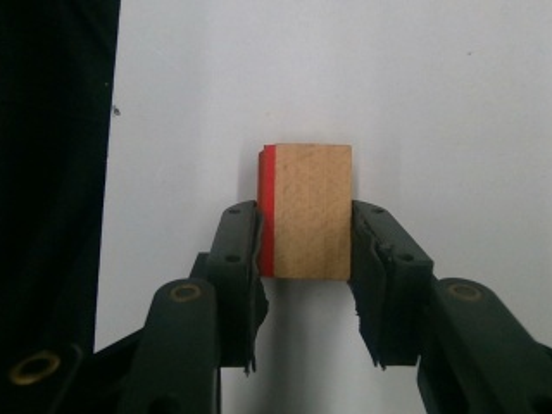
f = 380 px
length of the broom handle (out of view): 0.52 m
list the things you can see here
wooden block, gripper fingers, pale surface, black area
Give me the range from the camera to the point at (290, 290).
Maybe 0.115 meters.
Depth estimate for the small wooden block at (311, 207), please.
Somewhere near 0.084 meters.
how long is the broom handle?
0.52 m
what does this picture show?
a wooden block with a red left edge sits between the two dark fingers of a gripper, over a whitish surface.
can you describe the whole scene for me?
a dark two-fingered gripper is holding a wooden block with a red strip along its left side. below it is a plain, pale surface, and there's a black area along the left edge of the photo.
